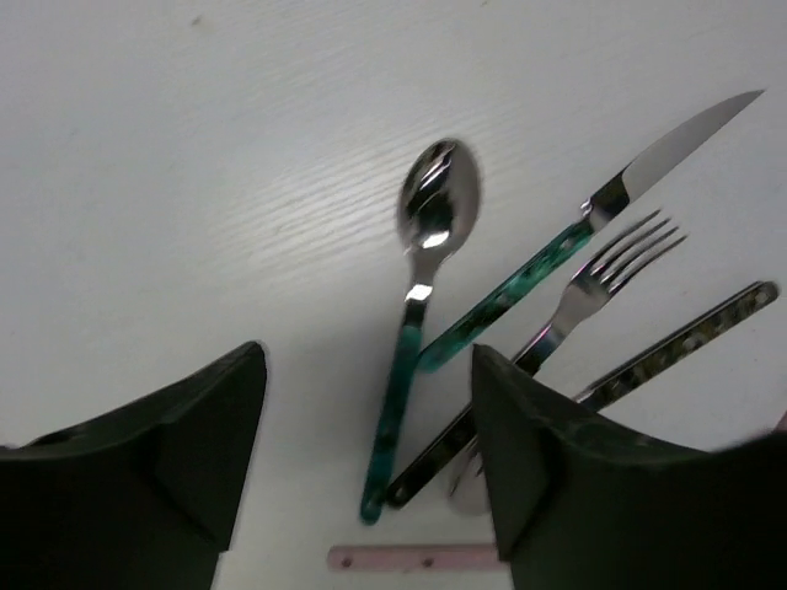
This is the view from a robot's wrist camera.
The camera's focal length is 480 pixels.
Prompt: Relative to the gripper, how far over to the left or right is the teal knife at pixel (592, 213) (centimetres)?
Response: right 11.7cm

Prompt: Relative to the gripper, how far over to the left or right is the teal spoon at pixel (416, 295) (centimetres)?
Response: right 2.2cm

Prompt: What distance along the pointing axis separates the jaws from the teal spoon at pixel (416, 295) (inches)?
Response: about 3.4in

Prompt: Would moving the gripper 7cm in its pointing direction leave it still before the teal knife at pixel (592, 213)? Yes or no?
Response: yes

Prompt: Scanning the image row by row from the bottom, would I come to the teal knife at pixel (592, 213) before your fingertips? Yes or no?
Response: no

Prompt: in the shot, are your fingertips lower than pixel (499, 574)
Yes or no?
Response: no

